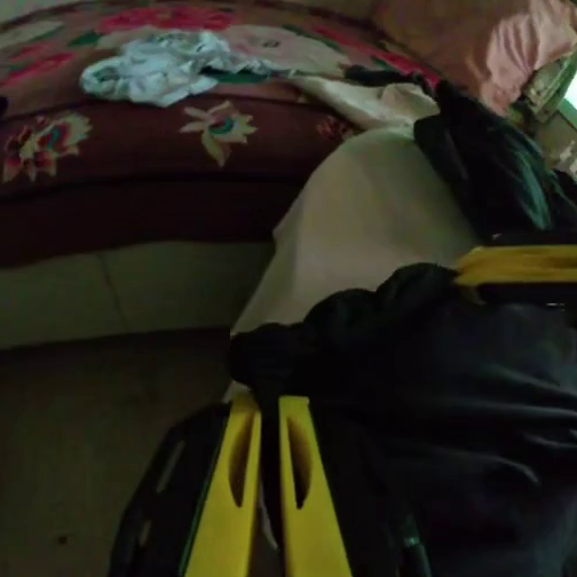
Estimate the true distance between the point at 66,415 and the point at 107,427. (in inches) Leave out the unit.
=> 7.4
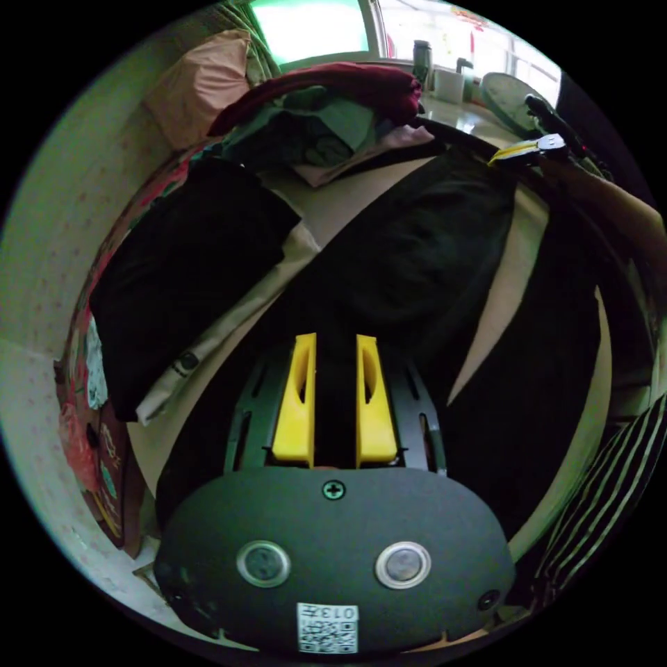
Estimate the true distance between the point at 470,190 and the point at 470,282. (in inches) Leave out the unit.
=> 12.5
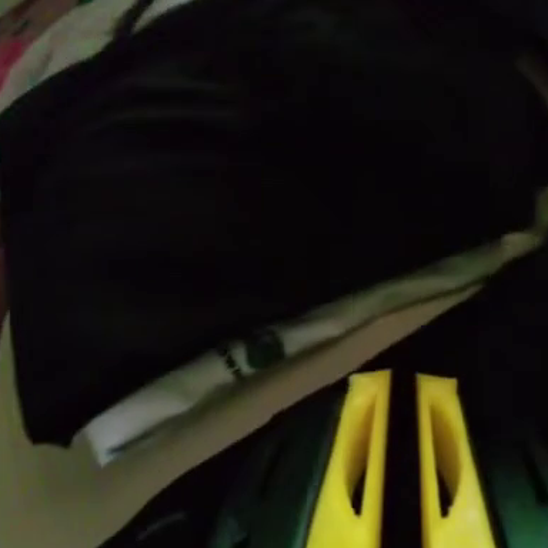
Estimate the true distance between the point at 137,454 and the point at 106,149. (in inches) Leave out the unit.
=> 9.8
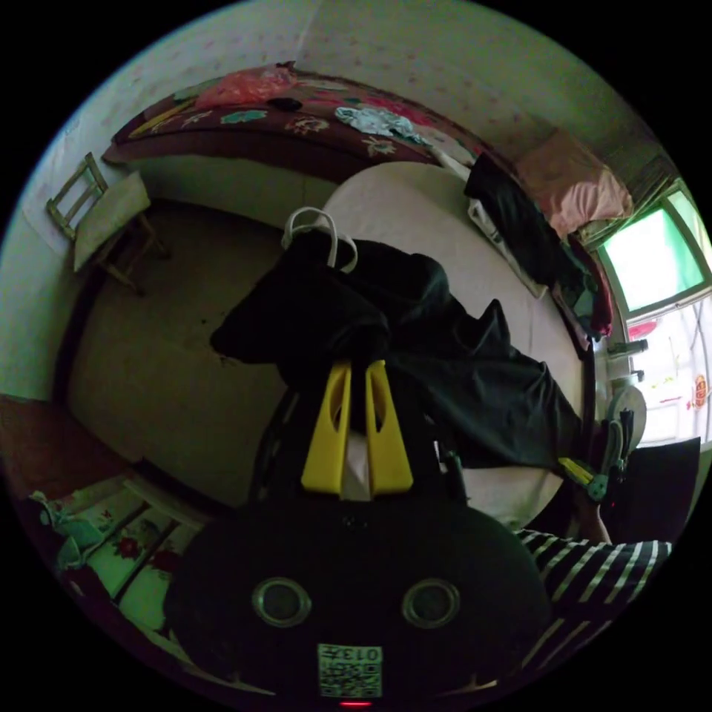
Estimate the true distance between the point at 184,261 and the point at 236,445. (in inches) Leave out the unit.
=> 56.7
